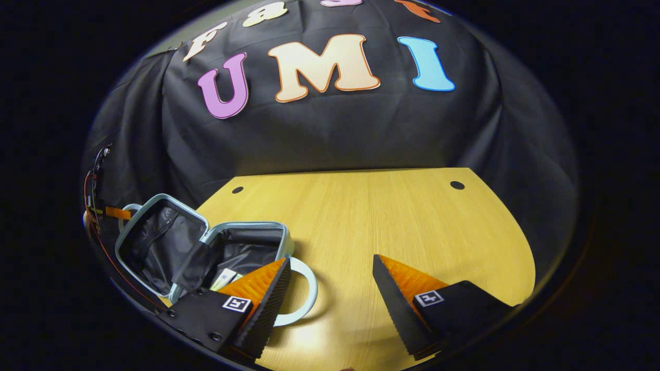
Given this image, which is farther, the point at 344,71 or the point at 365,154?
the point at 365,154

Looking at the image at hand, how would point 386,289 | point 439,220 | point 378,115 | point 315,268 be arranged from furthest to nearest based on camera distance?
point 378,115, point 439,220, point 315,268, point 386,289

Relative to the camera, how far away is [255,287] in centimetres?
8.7

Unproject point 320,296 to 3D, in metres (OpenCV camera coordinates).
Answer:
(-0.017, 0.239, 0.248)

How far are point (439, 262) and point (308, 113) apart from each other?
0.626 metres

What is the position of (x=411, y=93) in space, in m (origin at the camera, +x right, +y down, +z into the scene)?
(0.288, -0.373, 0.452)

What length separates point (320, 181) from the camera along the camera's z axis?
62.3 cm

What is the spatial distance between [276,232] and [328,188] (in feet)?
0.915

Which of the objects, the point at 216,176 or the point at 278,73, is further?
the point at 216,176

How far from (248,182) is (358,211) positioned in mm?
536

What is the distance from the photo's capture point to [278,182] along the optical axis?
66.8 cm

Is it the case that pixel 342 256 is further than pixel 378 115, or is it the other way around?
pixel 378 115

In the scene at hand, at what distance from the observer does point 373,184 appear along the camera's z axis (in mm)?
557

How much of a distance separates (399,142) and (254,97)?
0.577m

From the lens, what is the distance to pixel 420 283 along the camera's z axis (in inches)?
3.31

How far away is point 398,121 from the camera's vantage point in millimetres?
516

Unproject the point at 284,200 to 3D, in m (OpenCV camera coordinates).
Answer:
(-0.155, 0.058, 0.543)

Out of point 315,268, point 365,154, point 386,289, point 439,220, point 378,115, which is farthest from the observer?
point 365,154

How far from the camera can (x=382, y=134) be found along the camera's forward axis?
55.3 centimetres

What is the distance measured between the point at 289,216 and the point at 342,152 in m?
0.327

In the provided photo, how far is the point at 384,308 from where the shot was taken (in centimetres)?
20.5

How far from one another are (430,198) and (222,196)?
832mm

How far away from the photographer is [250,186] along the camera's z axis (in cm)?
67.7
